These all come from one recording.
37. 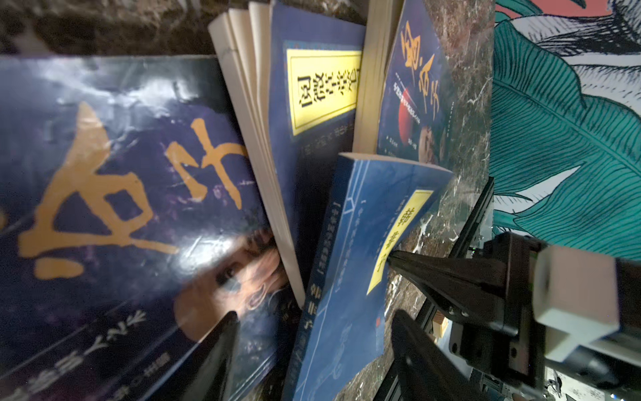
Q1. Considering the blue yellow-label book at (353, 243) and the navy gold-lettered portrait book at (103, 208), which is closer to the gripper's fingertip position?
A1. The blue yellow-label book

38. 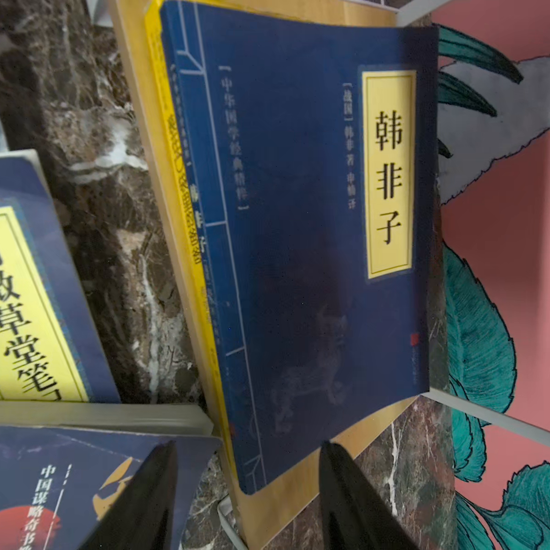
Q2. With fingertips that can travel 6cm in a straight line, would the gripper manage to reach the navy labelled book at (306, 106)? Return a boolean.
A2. False

